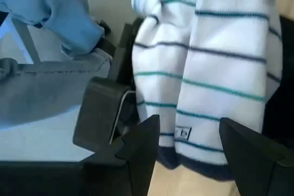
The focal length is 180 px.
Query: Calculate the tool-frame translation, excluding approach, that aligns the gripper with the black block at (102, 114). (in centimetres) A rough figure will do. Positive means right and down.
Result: -5, -1
